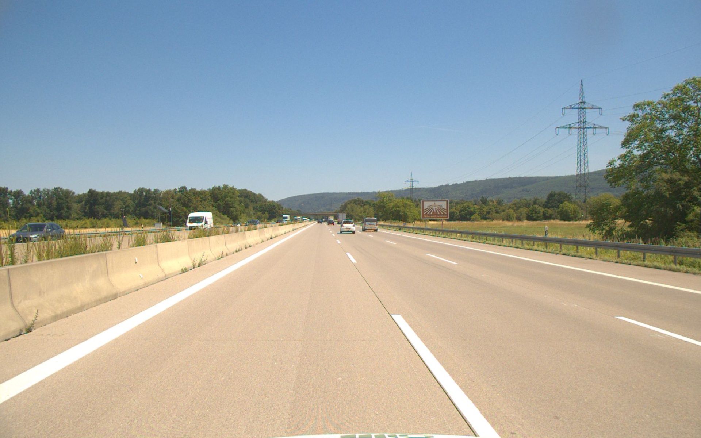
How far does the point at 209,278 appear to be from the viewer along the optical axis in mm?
15095

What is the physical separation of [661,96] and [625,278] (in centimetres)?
2698

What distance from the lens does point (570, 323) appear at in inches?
361

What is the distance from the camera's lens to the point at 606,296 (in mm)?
12470

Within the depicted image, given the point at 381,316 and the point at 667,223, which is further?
the point at 667,223

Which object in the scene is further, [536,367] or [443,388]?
[536,367]

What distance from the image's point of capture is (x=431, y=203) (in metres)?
77.4

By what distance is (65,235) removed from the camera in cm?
1324

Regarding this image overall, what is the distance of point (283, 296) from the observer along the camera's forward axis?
464 inches

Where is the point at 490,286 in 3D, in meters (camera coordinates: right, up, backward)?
(3.21, -1.62, -14.08)

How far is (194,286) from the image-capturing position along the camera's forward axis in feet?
43.8

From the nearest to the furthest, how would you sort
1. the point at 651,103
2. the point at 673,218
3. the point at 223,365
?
the point at 223,365 < the point at 673,218 < the point at 651,103

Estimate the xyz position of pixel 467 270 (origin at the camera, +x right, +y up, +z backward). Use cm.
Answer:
(351, -167, -1869)

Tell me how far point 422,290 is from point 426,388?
7807mm

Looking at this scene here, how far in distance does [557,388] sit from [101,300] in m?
7.99

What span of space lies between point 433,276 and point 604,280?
4.63 metres

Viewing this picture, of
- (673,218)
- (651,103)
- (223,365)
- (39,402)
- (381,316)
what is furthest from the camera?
(651,103)

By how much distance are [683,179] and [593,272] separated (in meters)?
19.8

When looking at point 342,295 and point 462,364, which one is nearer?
point 462,364

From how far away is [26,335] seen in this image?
7597 mm

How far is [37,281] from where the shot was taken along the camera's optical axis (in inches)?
333

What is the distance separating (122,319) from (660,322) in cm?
831

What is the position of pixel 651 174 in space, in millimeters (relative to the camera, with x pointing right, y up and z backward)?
(19958, 2650, -39902)
